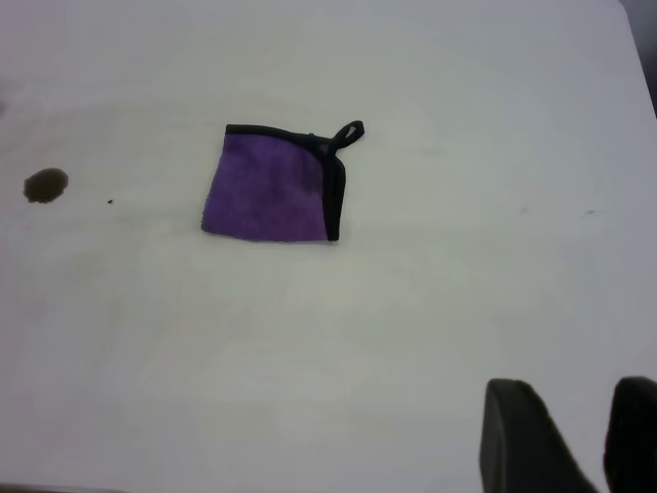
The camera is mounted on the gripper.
distance between the stain @ 45,186 and the rag @ 273,190 (cm): 21
the rag @ 273,190 z-depth (cm): 55
closer: pixel 552,69 or pixel 210,390: pixel 210,390
which farther pixel 589,412 or pixel 190,215: pixel 190,215
depth reading for the stain @ 45,186 (cm): 57
3D distance between pixel 552,69 and pixel 591,217 (cm): 18
pixel 654,391 z-depth (cm): 12
pixel 589,412 / pixel 654,391 distance (cm): 38
